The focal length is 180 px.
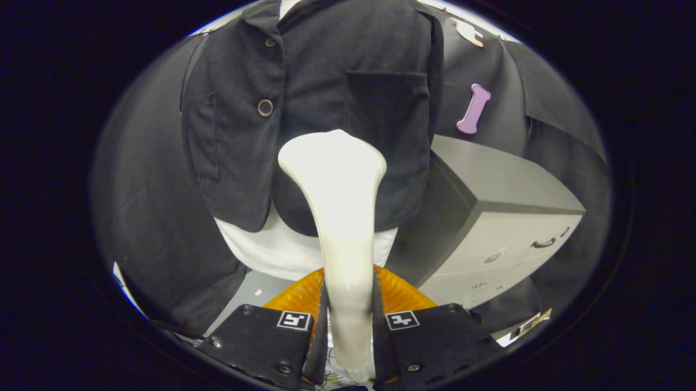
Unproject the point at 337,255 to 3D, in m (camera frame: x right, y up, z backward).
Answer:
(-0.010, -0.040, -0.113)

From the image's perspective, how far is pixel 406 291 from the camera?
9.8cm

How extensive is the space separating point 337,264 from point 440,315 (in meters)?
0.074

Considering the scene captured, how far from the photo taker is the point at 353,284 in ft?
0.345

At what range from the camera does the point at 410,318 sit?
62mm

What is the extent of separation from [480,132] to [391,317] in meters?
0.858

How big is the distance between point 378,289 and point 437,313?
47 mm

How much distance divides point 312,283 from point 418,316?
0.248 ft

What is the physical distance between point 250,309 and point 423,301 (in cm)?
9.4

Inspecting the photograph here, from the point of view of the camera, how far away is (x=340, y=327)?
0.093 metres

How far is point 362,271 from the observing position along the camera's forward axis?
0.362ft

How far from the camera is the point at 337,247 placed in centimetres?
11.5

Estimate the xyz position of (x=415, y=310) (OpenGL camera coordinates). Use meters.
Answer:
(0.031, -0.061, -0.068)

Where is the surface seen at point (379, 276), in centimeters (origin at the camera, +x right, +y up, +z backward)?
(2.0, -6.3, -12.2)

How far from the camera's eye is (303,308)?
80mm

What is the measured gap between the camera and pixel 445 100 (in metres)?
0.474

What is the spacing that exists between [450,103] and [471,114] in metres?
0.123

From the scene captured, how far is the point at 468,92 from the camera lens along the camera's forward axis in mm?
442
